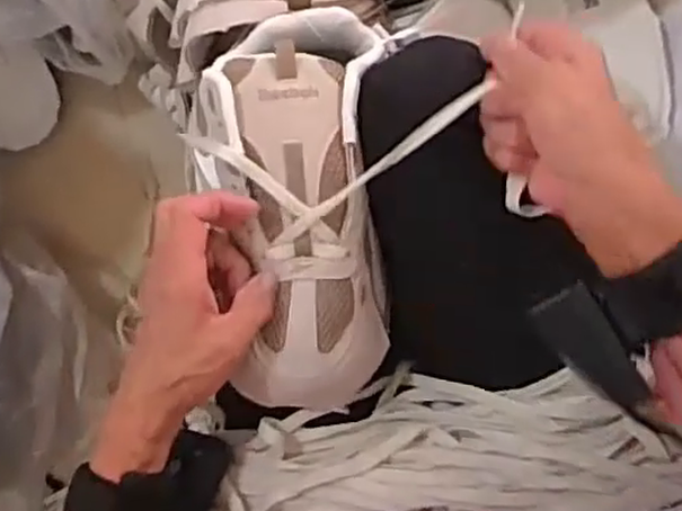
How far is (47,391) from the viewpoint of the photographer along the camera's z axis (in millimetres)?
905

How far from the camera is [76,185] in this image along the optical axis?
91.6 centimetres

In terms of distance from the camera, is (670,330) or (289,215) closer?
(670,330)

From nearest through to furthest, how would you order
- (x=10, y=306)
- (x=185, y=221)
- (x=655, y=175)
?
(x=655, y=175) → (x=185, y=221) → (x=10, y=306)

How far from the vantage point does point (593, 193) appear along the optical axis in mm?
392

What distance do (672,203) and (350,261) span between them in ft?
0.601

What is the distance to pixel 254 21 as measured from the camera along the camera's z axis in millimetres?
510

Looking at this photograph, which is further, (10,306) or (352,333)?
(10,306)

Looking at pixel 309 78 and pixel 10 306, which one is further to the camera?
pixel 10 306

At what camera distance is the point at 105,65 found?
812 mm

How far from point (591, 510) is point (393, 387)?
0.136 meters

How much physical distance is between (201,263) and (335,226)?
82 millimetres

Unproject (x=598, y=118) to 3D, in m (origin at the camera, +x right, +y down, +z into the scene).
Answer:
(0.121, -0.065, 0.379)

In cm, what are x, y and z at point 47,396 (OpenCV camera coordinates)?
(-33.5, 16.2, 90.7)

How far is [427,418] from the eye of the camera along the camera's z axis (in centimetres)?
48.1

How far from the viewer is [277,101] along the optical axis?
1.517 ft

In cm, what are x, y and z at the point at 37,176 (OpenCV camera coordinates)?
(-34.3, -9.0, 89.7)

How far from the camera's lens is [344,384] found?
482 mm

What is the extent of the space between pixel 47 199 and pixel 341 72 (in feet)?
1.795

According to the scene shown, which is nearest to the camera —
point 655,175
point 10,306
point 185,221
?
point 655,175

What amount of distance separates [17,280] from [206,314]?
0.503 metres

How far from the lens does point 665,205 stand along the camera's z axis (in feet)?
1.236
